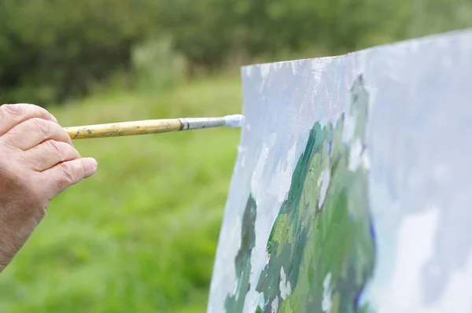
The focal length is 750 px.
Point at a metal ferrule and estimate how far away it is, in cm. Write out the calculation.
Location: (200, 123)
Edge pixels: (181, 123), (224, 121)
Apparent size = √((224 - 181)² + (123 - 121)²) = 43 px
True size ≈ 4.3 cm
Distance = focal length × true size / apparent size = 750 × 4.3 / 43 = 75.0 cm
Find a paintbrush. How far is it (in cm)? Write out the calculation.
Location: (152, 126)
Edge pixels: (67, 132), (243, 119)
Apparent size = √((243 - 67)² + (132 - 119)²) = 176 px
True size ≈ 16.6 cm
Distance = focal length × true size / apparent size = 750 × 16.6 / 176 = 70.7 cm
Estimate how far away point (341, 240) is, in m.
0.531
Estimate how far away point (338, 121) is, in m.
0.566
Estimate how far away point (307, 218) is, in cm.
59.3
